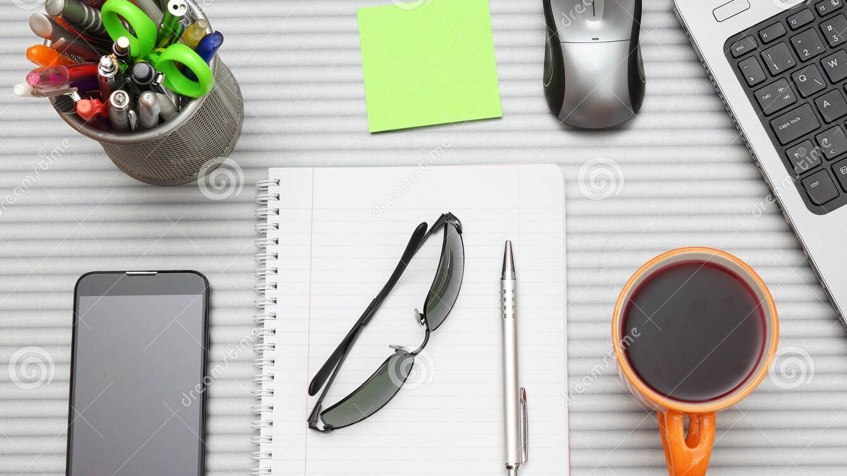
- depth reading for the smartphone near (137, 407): 55.2 cm
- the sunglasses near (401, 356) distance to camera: 54.5 cm
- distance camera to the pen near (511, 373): 54.4 cm
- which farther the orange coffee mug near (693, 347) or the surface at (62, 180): The surface at (62, 180)
